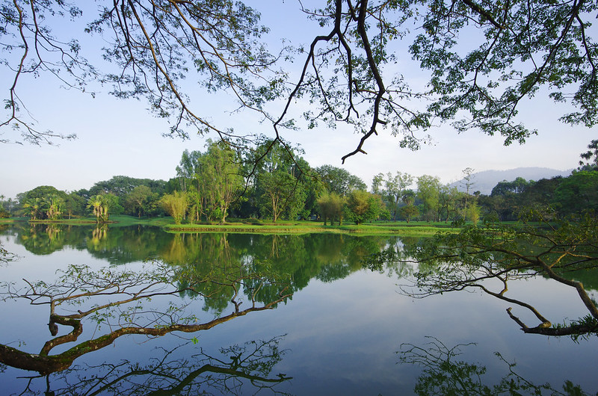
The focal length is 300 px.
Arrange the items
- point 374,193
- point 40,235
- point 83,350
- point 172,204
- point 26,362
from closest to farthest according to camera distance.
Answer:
point 26,362 → point 83,350 → point 40,235 → point 172,204 → point 374,193

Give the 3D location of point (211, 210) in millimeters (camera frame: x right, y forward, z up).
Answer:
(-10910, 37250, -1532)

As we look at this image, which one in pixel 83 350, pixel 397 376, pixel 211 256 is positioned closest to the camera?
pixel 83 350

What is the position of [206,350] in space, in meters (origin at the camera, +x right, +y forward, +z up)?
(-1.71, 5.55, -2.83)

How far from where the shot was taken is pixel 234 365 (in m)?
5.05

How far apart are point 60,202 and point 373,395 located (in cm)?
5745

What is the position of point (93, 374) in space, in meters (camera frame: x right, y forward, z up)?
(-3.19, 4.66, -2.75)

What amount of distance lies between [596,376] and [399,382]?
10.2ft

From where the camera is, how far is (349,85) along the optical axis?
3387 millimetres

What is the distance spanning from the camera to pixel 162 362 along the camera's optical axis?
16.8 ft

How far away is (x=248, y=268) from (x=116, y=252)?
350 inches

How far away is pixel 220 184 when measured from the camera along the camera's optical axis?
116ft

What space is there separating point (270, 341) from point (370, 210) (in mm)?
30644

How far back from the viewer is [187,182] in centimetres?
4025

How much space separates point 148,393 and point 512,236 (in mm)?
5635

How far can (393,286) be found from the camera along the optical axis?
10.9 metres

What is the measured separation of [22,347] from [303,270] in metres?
9.16

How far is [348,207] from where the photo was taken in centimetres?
3600

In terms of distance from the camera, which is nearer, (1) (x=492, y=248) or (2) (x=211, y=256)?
(1) (x=492, y=248)

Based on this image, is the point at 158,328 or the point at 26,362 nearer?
the point at 26,362

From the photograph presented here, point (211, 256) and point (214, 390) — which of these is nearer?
point (214, 390)

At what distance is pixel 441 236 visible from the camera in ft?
15.3

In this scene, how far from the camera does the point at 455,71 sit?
212 inches
